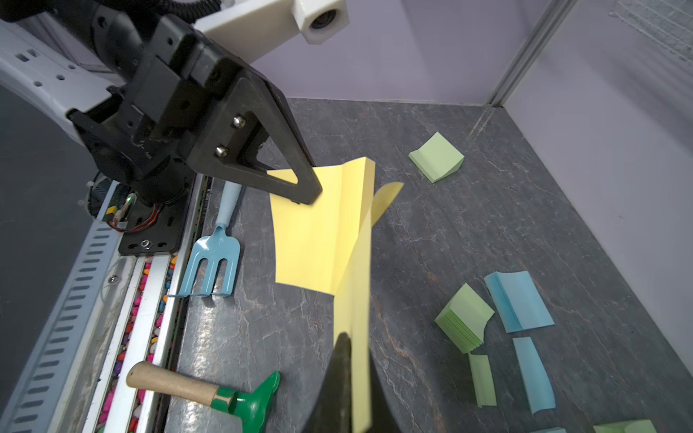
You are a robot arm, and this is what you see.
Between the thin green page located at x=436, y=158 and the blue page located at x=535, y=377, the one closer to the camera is the blue page.
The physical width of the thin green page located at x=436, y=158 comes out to 3.1 in.
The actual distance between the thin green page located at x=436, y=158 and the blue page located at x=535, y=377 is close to 14.0 in.
